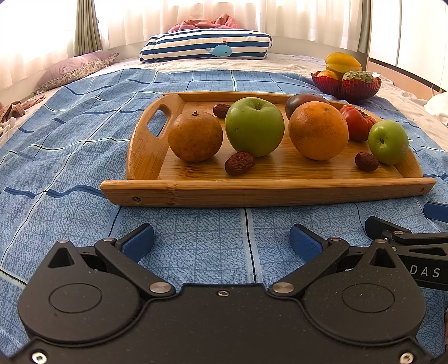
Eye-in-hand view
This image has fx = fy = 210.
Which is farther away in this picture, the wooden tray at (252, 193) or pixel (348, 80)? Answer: pixel (348, 80)
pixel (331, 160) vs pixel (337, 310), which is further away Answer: Looks like pixel (331, 160).
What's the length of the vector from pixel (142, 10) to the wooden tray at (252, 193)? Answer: About 1.784 metres.
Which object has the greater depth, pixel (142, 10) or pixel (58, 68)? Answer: Pixel (142, 10) is the more distant one.
